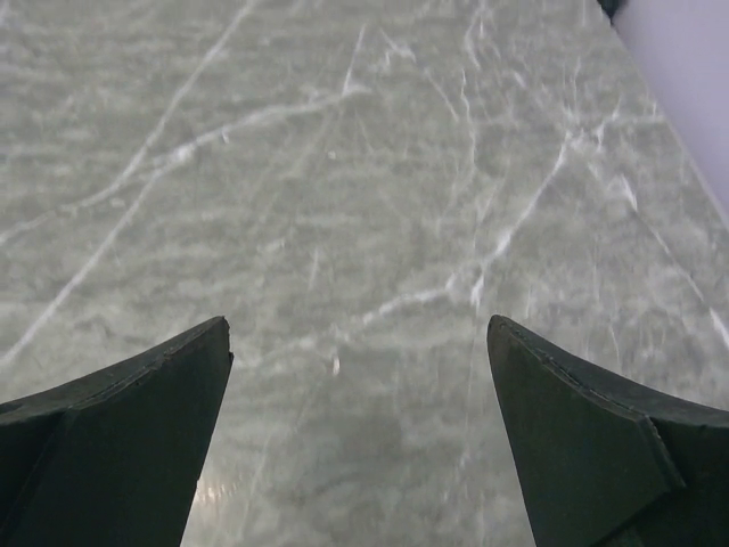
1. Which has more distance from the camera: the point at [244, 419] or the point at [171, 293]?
the point at [171, 293]
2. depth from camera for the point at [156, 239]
26.7 centimetres
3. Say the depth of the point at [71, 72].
34.6 centimetres
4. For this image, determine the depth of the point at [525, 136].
33.6 centimetres
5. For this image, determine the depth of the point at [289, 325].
24.2 centimetres
